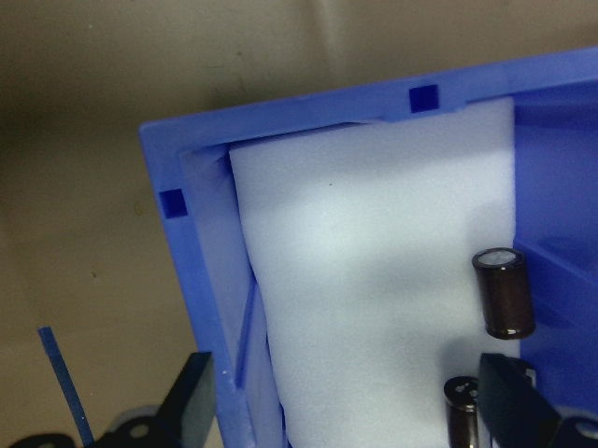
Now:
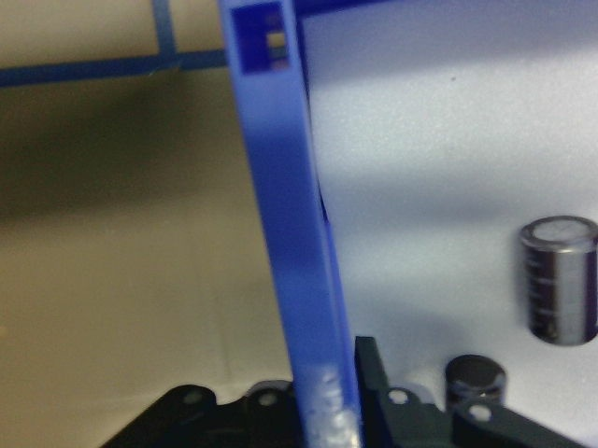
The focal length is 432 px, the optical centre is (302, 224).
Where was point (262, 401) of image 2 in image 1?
on the gripper
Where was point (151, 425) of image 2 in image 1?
on the gripper
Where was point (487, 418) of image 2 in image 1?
on the gripper
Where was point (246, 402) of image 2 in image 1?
on the gripper
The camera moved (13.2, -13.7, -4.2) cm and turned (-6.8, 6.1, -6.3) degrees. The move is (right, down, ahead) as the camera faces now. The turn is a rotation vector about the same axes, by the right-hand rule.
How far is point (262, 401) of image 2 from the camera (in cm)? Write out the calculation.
Same point in image 1: it moves with the camera, so can't triangulate
Depth: about 11.2 cm
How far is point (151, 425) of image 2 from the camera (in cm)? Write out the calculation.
Same point in image 1: it moves with the camera, so can't triangulate
Depth: about 10.1 cm
